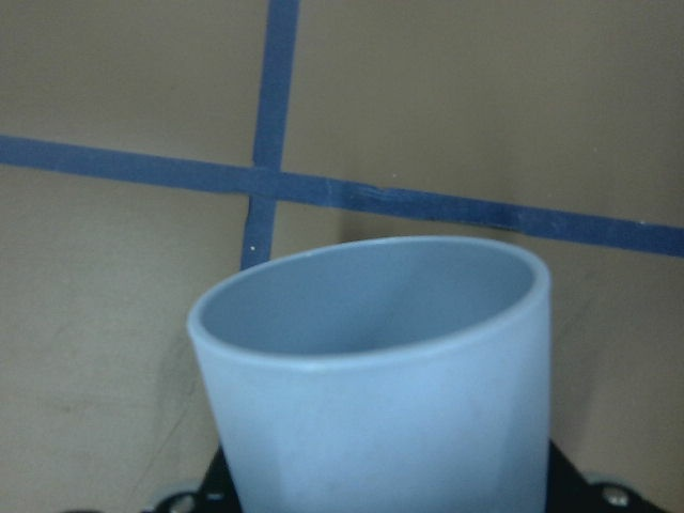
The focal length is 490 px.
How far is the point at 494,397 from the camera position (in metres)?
0.10

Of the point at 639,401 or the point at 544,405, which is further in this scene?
the point at 639,401

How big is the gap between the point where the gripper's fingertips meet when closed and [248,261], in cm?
7.5

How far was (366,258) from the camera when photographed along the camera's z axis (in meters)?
0.16

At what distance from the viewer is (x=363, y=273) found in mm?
159

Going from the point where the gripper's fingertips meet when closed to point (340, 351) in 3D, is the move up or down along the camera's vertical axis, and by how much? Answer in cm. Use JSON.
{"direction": "up", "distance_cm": 3.0}

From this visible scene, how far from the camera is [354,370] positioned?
3.75 inches

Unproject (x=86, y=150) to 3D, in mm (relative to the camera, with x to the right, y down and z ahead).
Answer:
(-91, -36, 171)

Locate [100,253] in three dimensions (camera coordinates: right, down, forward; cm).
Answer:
(-8.8, 0.0, 17.6)

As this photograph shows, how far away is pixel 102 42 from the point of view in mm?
166

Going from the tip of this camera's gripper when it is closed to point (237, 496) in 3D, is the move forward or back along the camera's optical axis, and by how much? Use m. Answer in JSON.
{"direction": "back", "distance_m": 0.054}

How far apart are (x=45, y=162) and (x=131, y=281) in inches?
1.99

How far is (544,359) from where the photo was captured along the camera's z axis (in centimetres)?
12.7

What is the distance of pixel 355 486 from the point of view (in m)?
0.10

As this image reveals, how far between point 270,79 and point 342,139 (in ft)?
0.10

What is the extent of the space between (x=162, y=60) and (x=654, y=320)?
0.633 feet

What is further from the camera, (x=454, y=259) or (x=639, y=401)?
(x=639, y=401)

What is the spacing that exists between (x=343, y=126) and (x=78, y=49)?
9.3 centimetres

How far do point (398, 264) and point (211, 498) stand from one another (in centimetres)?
8.5

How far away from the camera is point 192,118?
16.9 centimetres

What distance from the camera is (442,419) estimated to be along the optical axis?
98mm

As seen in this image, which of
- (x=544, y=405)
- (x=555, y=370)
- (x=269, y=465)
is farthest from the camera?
(x=555, y=370)

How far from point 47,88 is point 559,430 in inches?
8.58

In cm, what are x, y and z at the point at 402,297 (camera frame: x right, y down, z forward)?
(1.7, 1.4, 15.6)

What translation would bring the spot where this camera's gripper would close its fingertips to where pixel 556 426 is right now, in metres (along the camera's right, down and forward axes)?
(0.065, 0.004, 0.021)

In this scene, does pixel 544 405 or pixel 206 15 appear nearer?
pixel 544 405

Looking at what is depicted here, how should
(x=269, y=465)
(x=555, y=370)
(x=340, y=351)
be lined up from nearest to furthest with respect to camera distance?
(x=269, y=465), (x=340, y=351), (x=555, y=370)
